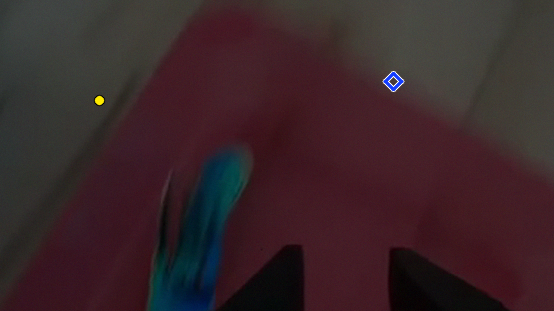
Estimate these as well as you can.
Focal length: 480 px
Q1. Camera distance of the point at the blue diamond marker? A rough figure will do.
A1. 237 millimetres

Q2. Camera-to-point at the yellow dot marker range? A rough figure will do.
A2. 216 millimetres

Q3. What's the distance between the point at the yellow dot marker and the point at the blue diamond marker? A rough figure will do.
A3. 137 millimetres

